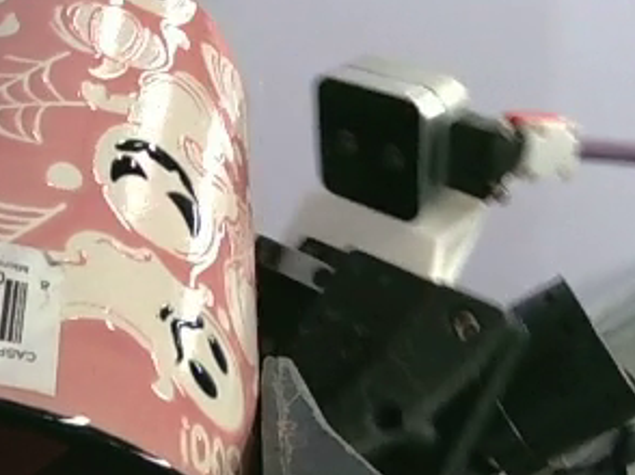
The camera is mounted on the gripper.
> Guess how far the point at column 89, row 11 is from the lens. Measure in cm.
Depth: 14.5 cm.
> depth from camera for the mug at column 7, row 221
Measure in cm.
I'd estimate 10.1 cm.
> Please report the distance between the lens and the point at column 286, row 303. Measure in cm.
About 26.5 cm from the camera.
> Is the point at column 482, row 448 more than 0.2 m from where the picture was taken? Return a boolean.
true
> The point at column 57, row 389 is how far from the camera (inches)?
Roughly 3.5 in.
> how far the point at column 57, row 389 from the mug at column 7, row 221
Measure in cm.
Looks like 2.4 cm.
